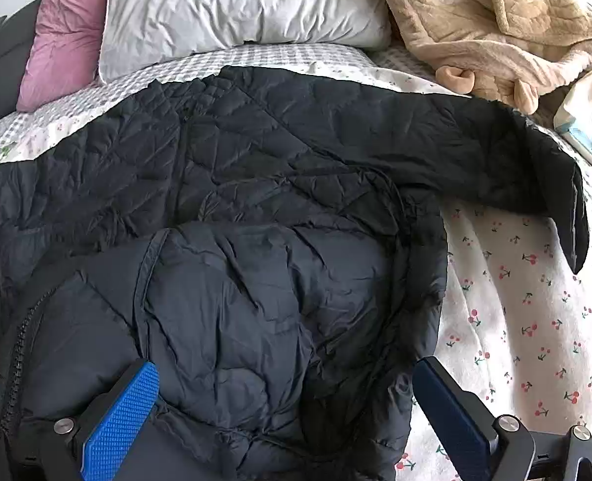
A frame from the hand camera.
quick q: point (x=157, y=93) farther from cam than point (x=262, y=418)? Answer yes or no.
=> yes
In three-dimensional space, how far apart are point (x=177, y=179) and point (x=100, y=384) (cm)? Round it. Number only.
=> 31
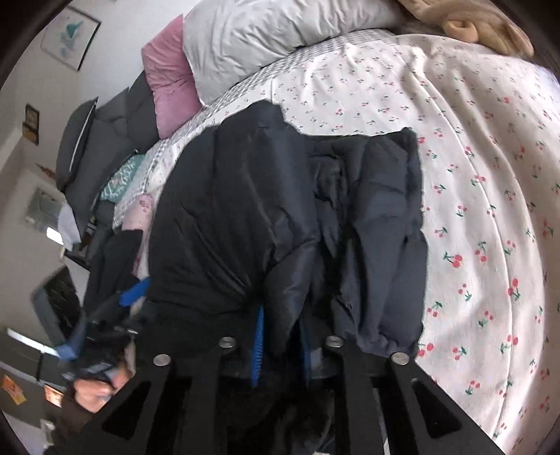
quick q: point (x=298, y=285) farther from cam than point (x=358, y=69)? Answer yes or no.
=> no
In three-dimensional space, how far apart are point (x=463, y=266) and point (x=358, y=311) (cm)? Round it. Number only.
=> 11
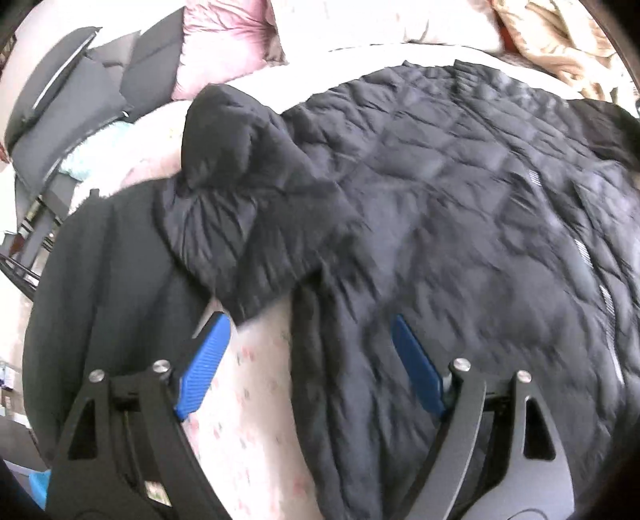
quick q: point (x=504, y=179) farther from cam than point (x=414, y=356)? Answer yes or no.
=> yes
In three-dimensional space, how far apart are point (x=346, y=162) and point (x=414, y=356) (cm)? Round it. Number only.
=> 22
